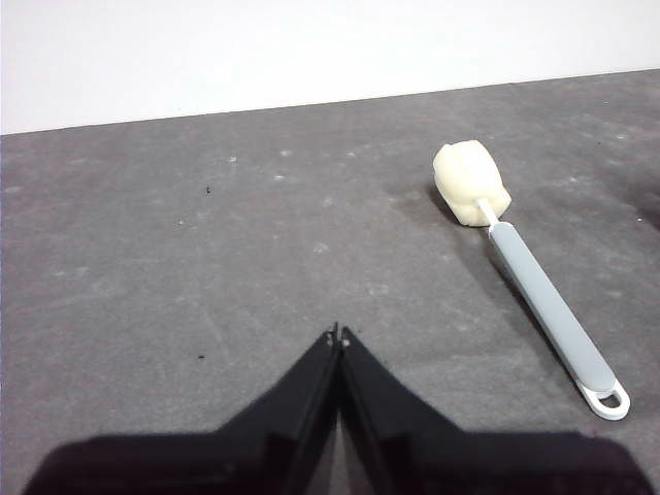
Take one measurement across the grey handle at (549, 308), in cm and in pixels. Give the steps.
Real size ≈ 1.9 cm
Edges: (536, 317), (562, 300)
Apparent size = √((562 - 536)² + (317 - 300)²) = 31 px
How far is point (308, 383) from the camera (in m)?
0.10
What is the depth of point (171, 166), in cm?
55.7
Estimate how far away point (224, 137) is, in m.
0.64
